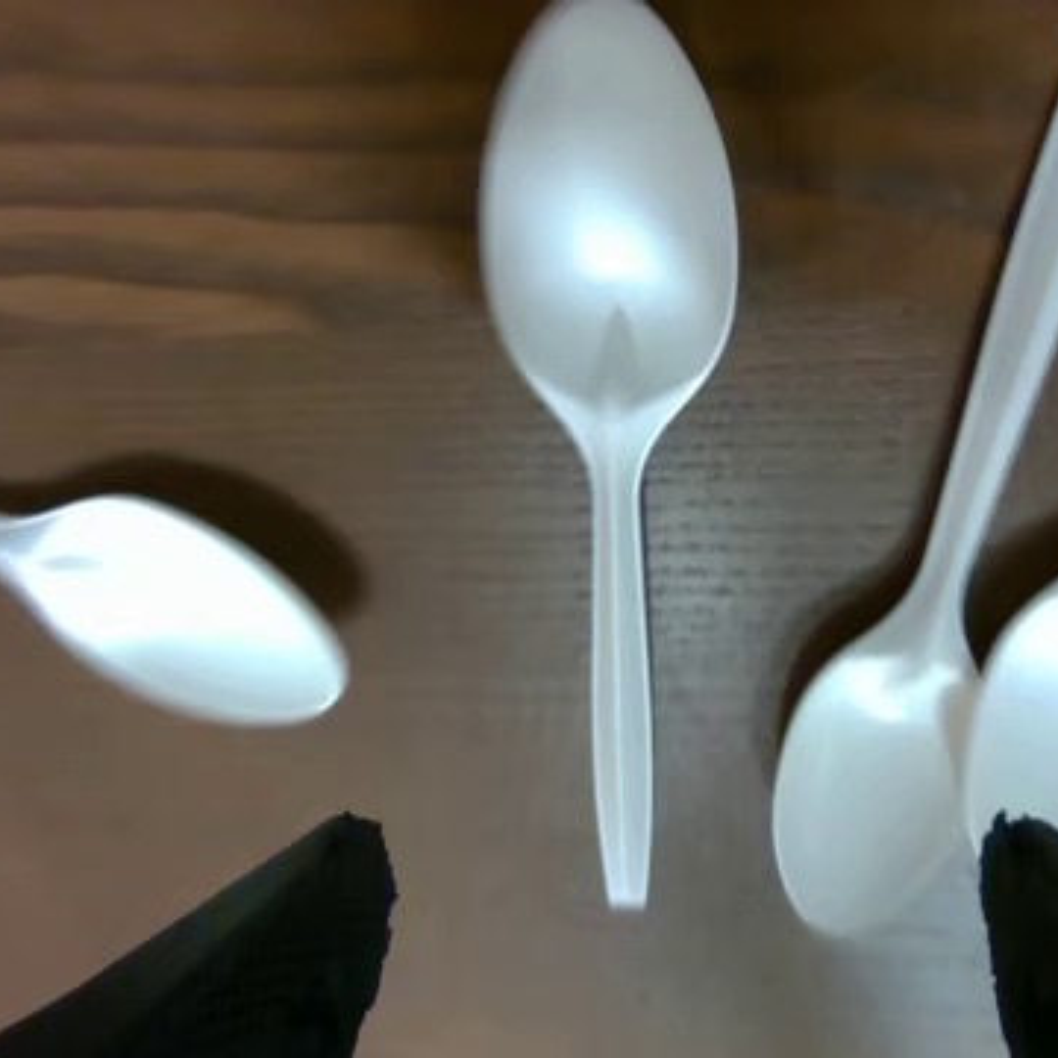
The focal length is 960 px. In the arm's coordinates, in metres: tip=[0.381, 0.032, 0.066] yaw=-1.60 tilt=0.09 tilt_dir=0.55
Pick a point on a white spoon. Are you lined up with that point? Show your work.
White spoon: at (865, 797)
Spot straight below the gripper: (691, 555)
Error right in the picture ~ 0.033 m
Error up in the picture ~ -0.041 m
Picture right, in the arm's axes = (cos(yaw), sin(yaw)) = (cos(-1.60), sin(-1.60)) = (-0.029, -1.000)
Picture up, in the arm's axes = (-sin(yaw), cos(yaw)) = (1.000, -0.029)
Move = error right * picture right + error up * picture up = 0.033 * (-0.029, -1.000) + (-0.041) * (1.000, -0.029) = (-0.042, -0.032) m
New position = tip + move = (0.381, 0.032) + (-0.042, -0.032) = (0.339, 0.000) m
Distance to move = sqrt((-0.042)**2 + (-0.032)**2) = 0.053 m
Lined up (within 0.02 m)? 0.053 >= 0.02, so no
